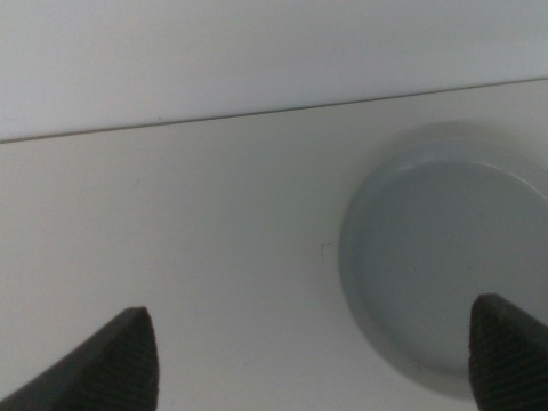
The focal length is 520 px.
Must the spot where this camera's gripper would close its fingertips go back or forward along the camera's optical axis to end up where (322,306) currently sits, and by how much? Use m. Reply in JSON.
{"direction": "forward", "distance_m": 0.242}

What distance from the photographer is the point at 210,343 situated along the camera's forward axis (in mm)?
358

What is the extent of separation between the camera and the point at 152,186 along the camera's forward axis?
40.1 cm

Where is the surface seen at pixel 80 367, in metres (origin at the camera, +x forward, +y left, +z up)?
(0.090, 0.033, -0.028)

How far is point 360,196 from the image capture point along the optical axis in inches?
15.53

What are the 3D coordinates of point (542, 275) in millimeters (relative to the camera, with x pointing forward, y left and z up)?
(365, -193, -51)

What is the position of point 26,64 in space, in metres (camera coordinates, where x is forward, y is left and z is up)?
(0.346, 0.160, 0.092)

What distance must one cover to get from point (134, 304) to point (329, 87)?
0.722ft

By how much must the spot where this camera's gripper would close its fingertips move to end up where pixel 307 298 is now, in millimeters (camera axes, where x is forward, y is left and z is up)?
(245, -14, -35)

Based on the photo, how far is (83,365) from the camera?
0.298ft

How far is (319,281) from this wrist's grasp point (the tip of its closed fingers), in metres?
0.250

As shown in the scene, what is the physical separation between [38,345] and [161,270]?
94 millimetres

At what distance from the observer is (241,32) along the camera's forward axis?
34.3 centimetres

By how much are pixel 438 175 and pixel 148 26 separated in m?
0.239

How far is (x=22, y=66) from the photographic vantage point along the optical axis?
0.348 meters

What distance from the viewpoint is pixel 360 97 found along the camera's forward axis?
1.395 feet

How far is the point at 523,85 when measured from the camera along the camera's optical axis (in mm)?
419

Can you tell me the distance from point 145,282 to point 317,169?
6.02 inches

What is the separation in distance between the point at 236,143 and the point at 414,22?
159 millimetres

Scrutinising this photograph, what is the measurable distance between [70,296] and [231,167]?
148 millimetres

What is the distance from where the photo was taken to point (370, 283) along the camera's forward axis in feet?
1.240

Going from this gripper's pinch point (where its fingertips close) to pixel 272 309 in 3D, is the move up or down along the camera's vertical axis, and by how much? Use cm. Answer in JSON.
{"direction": "down", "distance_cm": 4.2}
